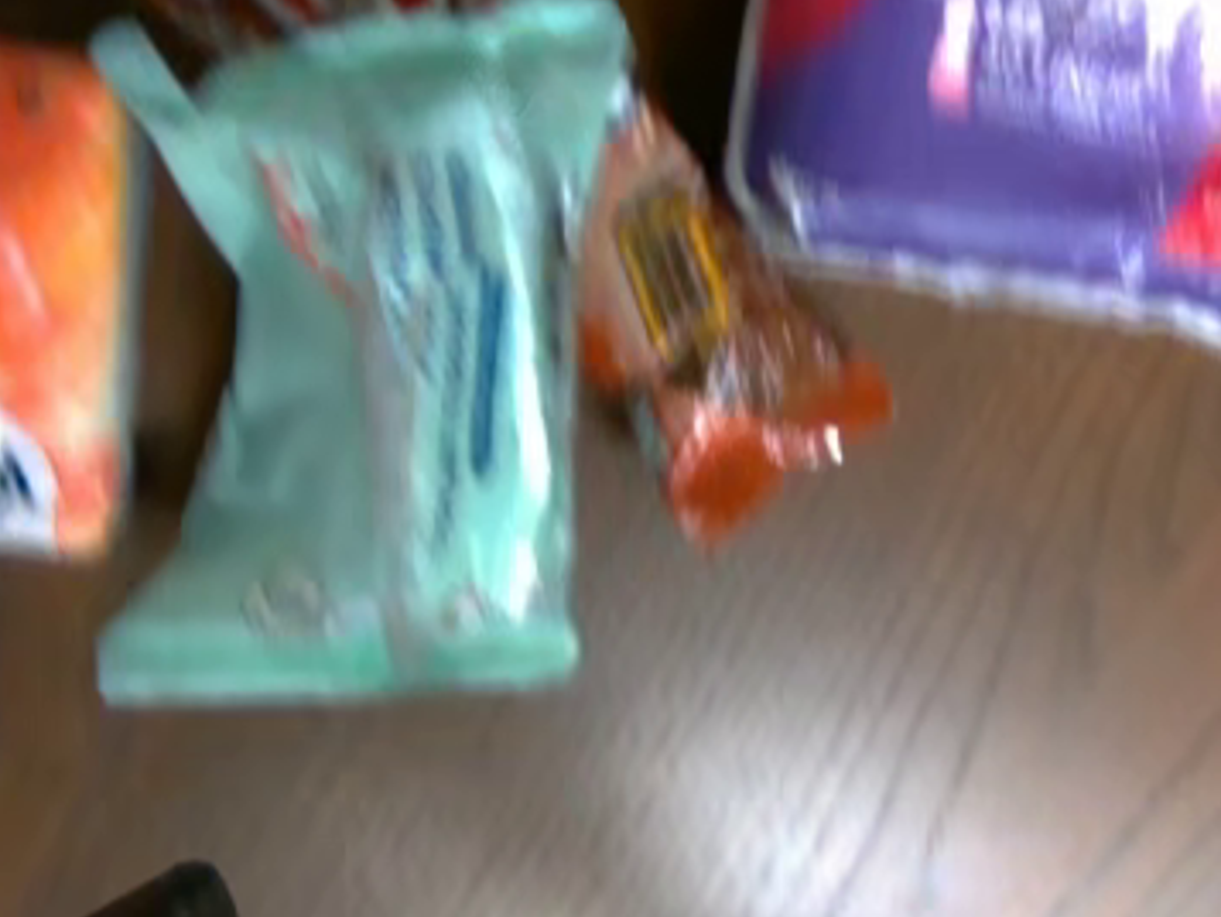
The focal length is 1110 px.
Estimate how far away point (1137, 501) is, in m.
0.29
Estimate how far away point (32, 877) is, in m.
0.21
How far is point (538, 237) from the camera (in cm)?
17.7
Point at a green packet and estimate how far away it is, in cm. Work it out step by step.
Location: (384, 148)
Opposite edges: (360, 20), (367, 694)
Span in pixels = √((367 − 360)² + (694 − 20)²) = 674 px
Actual span ≈ 10.6 cm
Depth = focal length × actual span / span in pixels = 1110 × 10.6 / 674 = 17.5 cm
